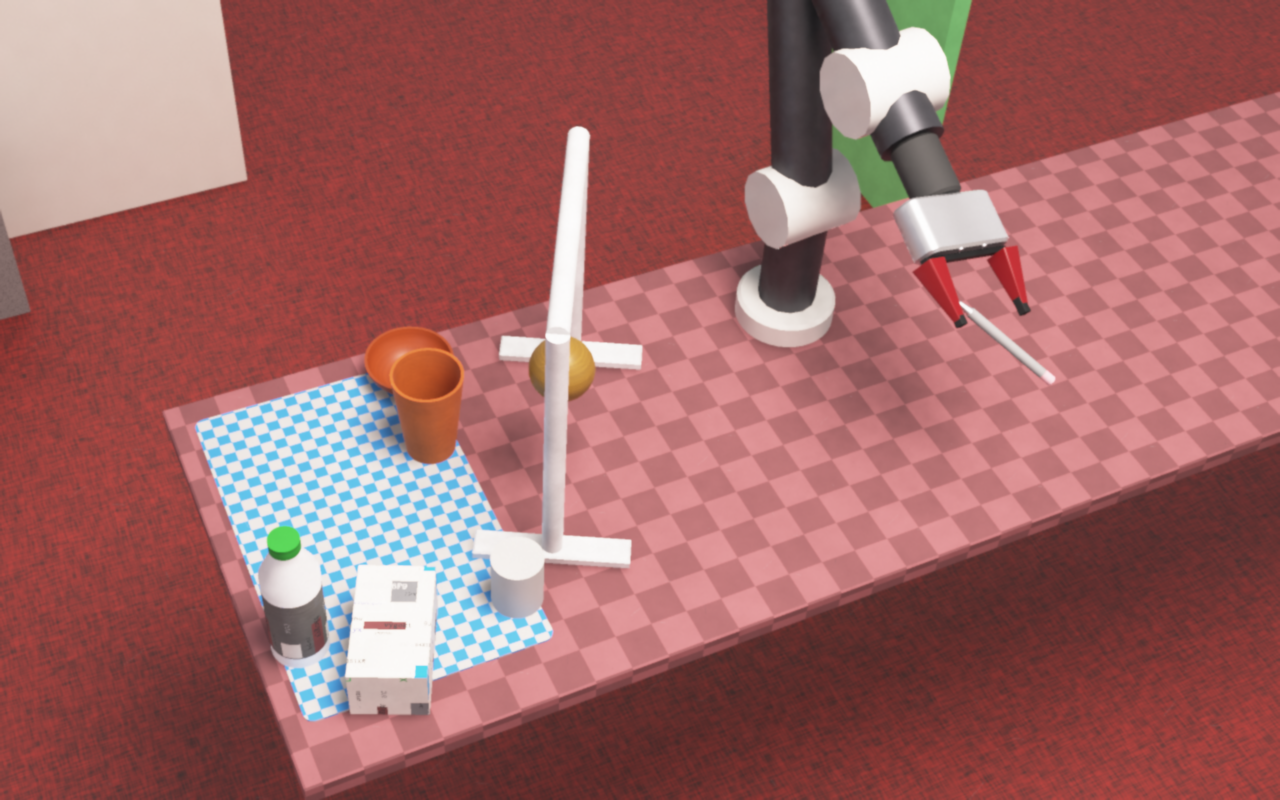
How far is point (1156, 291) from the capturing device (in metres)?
2.047

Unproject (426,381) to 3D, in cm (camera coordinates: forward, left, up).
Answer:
(178.5, 22.6, 2.0)

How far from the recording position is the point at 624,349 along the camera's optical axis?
191.2 centimetres

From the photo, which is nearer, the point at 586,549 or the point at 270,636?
the point at 270,636

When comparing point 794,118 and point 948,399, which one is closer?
point 794,118

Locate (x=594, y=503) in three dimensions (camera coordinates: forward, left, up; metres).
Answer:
(1.778, 0.048, -0.109)

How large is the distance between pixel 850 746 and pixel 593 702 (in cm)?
38.9

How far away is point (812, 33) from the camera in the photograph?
5.600 feet

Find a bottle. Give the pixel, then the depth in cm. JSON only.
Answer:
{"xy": [293, 600], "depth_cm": 153.8}

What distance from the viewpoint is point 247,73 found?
351.3cm

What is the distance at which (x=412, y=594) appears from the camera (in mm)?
1605

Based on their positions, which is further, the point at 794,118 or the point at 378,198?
the point at 378,198

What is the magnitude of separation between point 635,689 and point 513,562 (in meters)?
0.969

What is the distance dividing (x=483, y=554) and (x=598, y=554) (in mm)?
117

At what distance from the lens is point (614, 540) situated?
1728 millimetres

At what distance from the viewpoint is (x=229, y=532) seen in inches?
67.97

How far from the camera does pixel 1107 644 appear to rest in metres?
2.660

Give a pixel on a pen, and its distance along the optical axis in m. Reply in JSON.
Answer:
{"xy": [1008, 344], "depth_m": 1.599}

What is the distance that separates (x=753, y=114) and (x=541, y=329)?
168.6 centimetres
